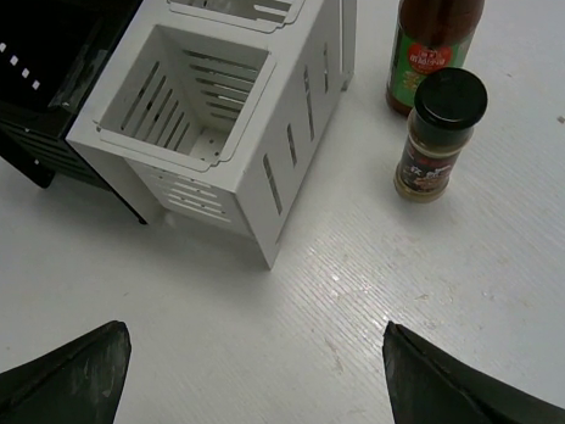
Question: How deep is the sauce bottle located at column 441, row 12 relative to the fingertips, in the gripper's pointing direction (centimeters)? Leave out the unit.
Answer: 22.7

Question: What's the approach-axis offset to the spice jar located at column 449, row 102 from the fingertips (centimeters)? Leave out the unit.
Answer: 16.8

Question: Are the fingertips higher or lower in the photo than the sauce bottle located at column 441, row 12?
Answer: lower

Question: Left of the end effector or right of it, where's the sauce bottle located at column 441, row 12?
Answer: right

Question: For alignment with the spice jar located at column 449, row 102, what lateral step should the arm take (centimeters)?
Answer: right 10.4

